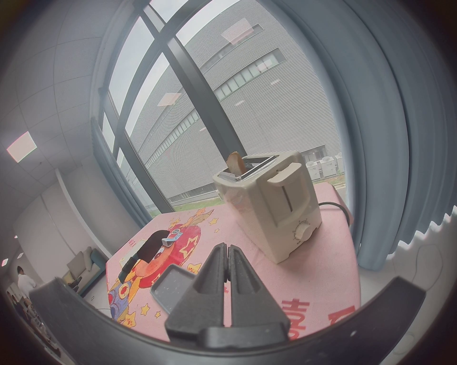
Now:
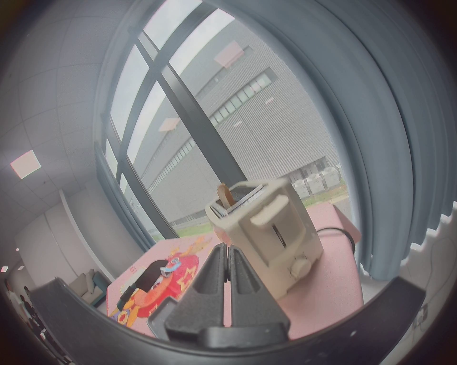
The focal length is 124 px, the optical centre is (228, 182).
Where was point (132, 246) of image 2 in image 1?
[130, 222]
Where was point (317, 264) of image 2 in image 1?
[317, 232]
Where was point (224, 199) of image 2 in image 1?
[235, 166]
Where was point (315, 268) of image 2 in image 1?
[315, 235]
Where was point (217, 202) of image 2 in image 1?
[225, 171]
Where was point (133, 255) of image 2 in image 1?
[130, 231]
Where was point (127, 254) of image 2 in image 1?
[123, 230]
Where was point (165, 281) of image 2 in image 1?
[166, 251]
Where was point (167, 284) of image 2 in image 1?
[169, 253]
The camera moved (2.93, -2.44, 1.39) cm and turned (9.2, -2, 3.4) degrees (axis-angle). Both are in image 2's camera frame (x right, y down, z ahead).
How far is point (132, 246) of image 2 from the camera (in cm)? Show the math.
Same point in image 1: (130, 222)
Lens distortion: too large to triangulate
Estimated depth ≈ 258.5 cm
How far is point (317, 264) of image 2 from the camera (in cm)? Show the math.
Same point in image 1: (317, 232)
Lens distortion: too large to triangulate
Estimated depth ≈ 16.2 cm
